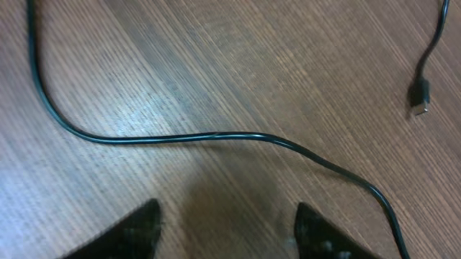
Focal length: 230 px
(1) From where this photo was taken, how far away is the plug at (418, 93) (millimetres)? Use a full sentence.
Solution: In camera coordinates, the plug at (418, 93) has a depth of 152 mm.
